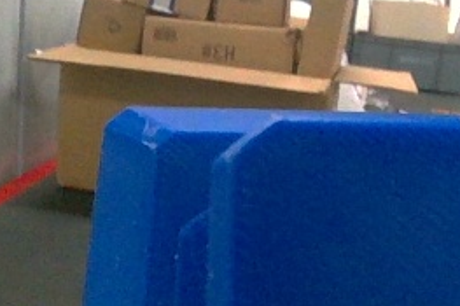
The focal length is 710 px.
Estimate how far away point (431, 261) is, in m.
0.064
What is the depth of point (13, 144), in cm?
129.5
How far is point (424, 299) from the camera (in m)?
0.063
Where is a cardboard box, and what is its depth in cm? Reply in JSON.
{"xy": [254, 48], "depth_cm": 117.7}
